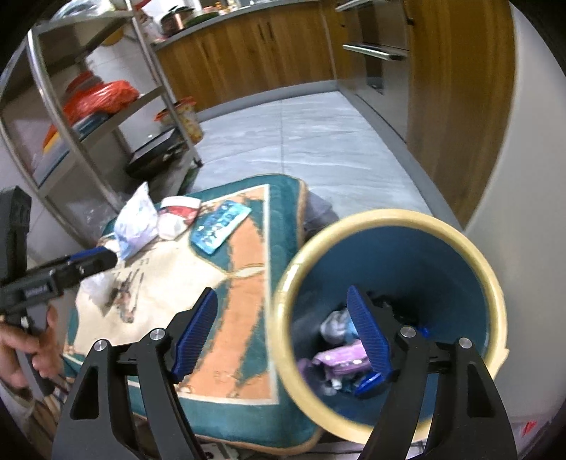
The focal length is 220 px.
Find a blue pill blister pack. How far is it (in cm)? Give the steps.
Pixel: (219, 225)
Endpoints: (198, 247), (239, 203)
Size in pixels = √((239 - 198)² + (247 - 203)²) = 60 px
Actual size ≈ 9.9 cm
Depth = focal length × actual size / size in pixels = 220 × 9.9 / 60 = 36.3 cm
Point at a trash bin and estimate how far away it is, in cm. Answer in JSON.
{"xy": [407, 256], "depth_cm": 26.9}
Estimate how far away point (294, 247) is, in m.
0.311
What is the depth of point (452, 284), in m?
0.219
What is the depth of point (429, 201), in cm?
53.1
